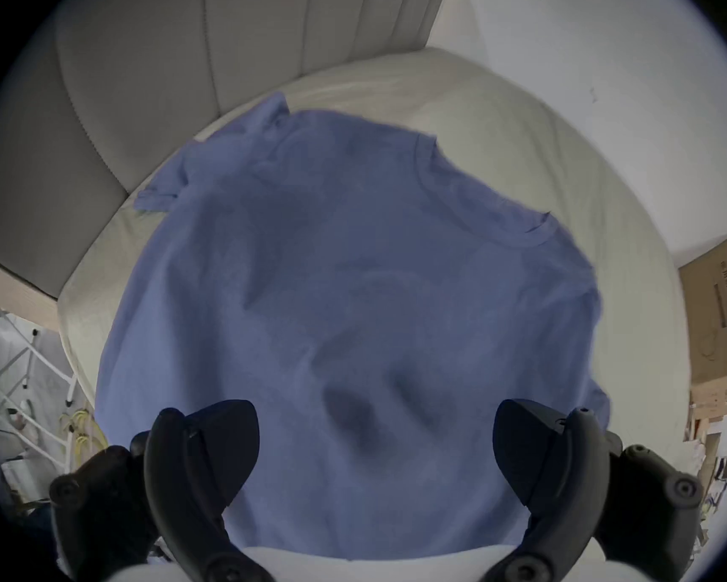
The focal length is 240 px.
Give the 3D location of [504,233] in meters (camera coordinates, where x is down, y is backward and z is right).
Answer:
(-0.059, -0.210, 0.141)

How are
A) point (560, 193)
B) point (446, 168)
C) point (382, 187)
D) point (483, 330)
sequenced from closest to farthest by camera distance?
point (483, 330) → point (382, 187) → point (446, 168) → point (560, 193)

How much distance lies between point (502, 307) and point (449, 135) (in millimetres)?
233

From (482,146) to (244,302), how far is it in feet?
1.110

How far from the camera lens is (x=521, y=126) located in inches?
12.95

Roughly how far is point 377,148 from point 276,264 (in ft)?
0.530

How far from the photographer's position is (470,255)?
195mm

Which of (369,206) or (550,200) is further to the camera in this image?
(550,200)

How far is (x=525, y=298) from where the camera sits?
0.189 meters

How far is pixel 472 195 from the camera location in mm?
222

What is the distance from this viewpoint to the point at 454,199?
216mm

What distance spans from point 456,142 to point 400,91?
5.82 inches

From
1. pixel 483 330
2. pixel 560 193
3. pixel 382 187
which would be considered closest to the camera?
pixel 483 330

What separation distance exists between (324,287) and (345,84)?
337 mm

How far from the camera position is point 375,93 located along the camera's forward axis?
0.281 metres

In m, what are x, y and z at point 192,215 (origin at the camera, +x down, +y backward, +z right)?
(-0.066, -0.169, -0.148)

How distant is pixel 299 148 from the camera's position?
21.5 cm

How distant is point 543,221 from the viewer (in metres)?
0.230

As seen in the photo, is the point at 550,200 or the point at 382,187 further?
the point at 550,200

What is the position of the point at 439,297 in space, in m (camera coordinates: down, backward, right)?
(0.005, -0.185, 0.060)

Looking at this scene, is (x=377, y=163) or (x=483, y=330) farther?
(x=377, y=163)

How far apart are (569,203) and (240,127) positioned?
1.507 feet

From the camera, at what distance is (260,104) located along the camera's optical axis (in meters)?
0.225
